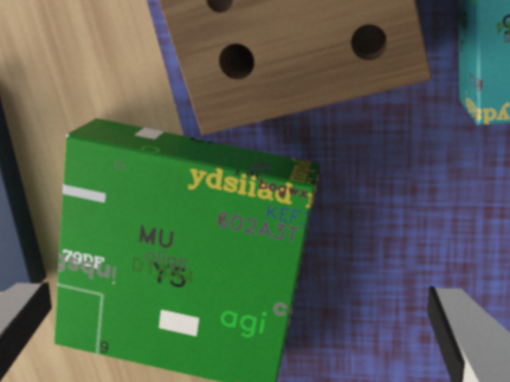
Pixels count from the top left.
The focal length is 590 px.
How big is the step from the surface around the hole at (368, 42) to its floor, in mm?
About 12 millimetres.
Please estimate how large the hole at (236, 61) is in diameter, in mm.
About 10 millimetres.
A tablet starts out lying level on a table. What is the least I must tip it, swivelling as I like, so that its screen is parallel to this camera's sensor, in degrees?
About 24°.
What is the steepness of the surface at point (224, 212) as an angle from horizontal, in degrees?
About 0°.
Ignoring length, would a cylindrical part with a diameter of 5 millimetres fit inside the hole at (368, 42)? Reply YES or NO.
YES.
